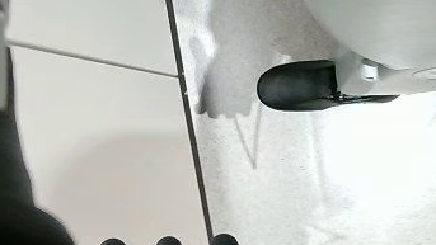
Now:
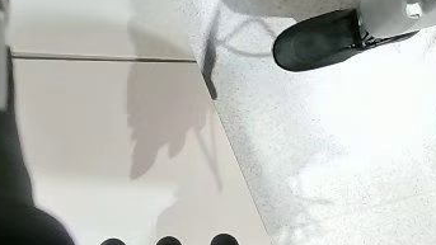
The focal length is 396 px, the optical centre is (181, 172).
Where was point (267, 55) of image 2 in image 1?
[251, 87]
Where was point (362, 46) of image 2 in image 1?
[339, 99]
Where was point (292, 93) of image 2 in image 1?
[268, 129]
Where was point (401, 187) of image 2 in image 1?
[353, 244]
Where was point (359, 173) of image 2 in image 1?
[316, 221]
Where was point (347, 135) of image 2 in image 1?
[312, 182]
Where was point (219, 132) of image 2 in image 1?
[186, 150]
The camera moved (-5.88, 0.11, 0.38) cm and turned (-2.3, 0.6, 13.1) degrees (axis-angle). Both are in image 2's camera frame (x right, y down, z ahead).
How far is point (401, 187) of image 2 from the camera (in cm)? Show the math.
Match in image 1: (353, 244)
Lens distortion: too large to triangulate
Depth ≈ 57.7 cm
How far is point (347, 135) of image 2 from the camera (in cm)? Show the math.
Match in image 1: (312, 182)
Lens distortion: small
With the camera's turn undone = (312, 182) rotated by (2.3, -0.6, -13.1) degrees = (305, 137)
Shift in x = 305 - 347 = -42 px
Pixels from centre = 305 - 181 = 124 px
Depth = (focal length × move right - pixels from centre × move ahead) / shift = (396 × (-5.88) - 124 × 0.38) / (-42) = (-2328.48 - 47.12) / (-42) = -2375.6 / (-42) = 56.6 cm
